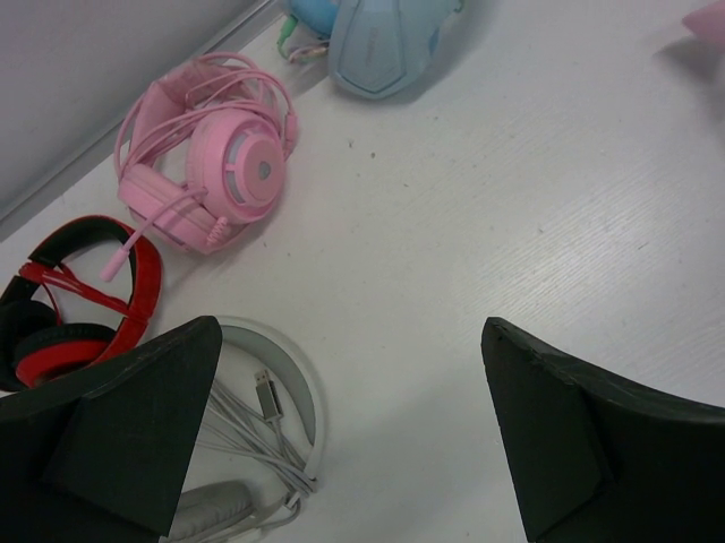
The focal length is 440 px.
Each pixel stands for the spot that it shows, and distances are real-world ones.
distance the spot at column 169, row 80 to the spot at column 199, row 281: 21.3 centimetres
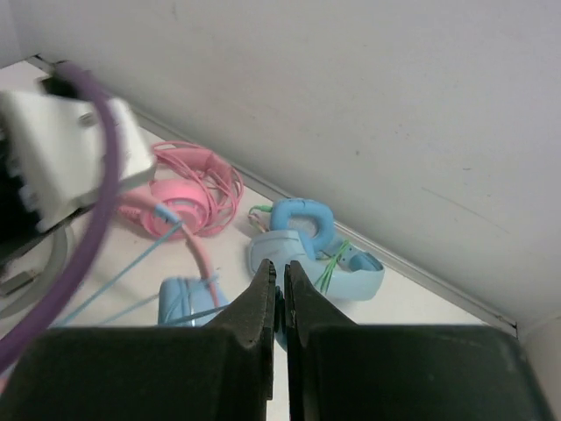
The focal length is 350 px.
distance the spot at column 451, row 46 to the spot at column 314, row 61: 20.0 centimetres
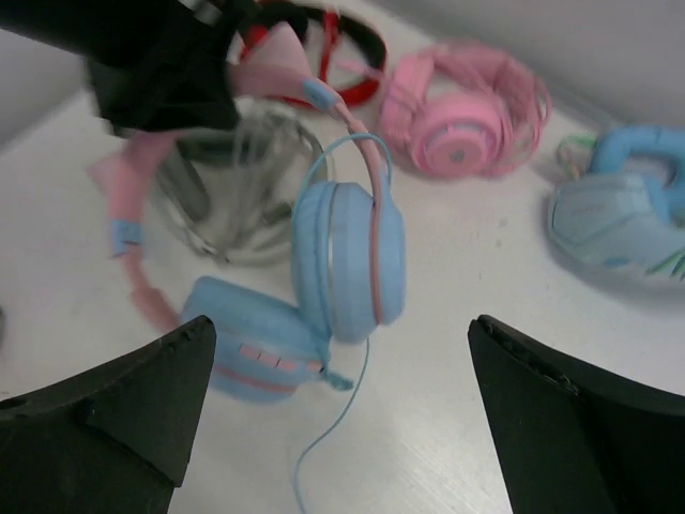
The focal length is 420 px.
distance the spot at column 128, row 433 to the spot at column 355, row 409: 34.5 centimetres
